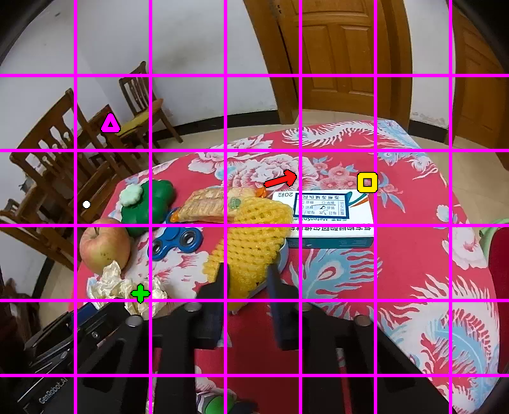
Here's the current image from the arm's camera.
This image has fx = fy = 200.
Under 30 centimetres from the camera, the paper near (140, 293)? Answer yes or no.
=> Yes.
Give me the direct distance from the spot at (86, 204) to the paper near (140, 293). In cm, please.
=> 96.8
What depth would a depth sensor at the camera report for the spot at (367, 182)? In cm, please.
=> 18.0
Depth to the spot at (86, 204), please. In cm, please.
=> 74.0
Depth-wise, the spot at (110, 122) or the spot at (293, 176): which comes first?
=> spot at (293, 176)
